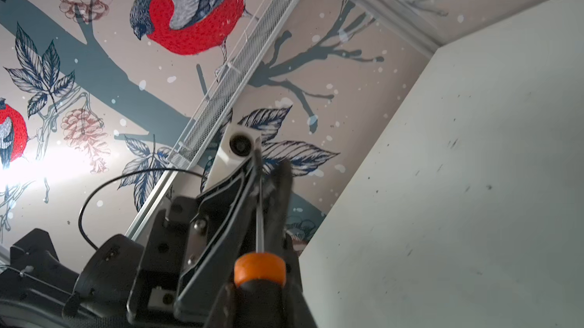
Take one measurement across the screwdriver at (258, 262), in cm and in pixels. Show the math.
True size ≈ 1.7 cm
Opposite edges: (235, 262), (285, 262)
Size in the image = 285 - 235 = 50 px
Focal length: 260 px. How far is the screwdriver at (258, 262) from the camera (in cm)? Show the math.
Distance = focal length · true size / size in the image = 260 · 1.7 / 50 = 8.8 cm
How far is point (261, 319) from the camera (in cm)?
7.4
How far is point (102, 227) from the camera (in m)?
0.702
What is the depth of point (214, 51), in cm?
65.6
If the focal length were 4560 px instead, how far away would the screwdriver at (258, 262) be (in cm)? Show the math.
Distance = focal length · true size / size in the image = 4560 · 1.7 / 50 = 155.0 cm
